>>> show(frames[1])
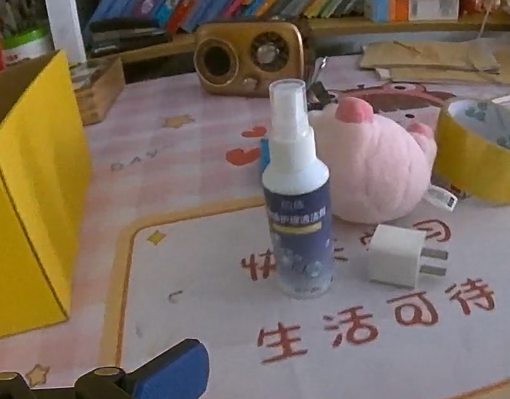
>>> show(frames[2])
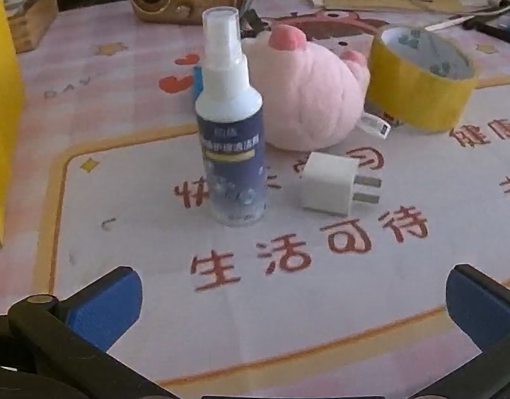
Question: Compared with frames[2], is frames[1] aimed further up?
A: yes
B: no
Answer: A: yes

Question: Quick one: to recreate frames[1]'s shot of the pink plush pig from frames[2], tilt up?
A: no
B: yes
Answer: B: yes

